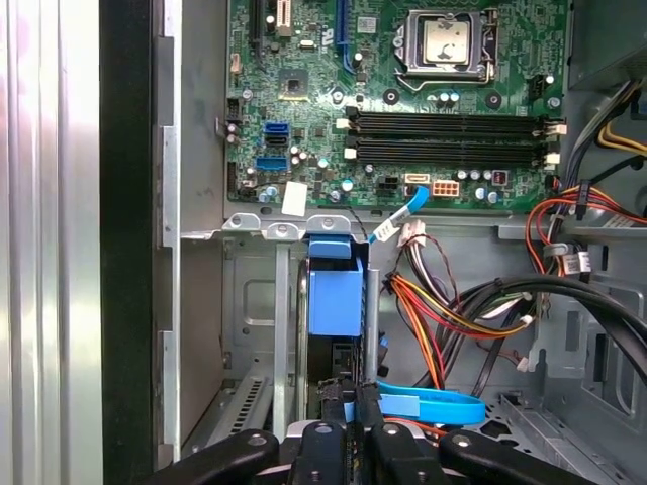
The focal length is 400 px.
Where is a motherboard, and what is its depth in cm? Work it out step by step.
Pixel: (362, 101)
Edges: (227, 99), (561, 106)
Size in pixels = sqrt((561 - 227)^2 + (106 - 99)^2) = 334 px
True size: about 24.7 cm
Depth = focal length * true size / size in pixels = 400 * 24.7 / 334 = 29.6 cm
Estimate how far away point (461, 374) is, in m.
0.319
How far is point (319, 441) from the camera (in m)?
0.104
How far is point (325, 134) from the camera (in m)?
0.298
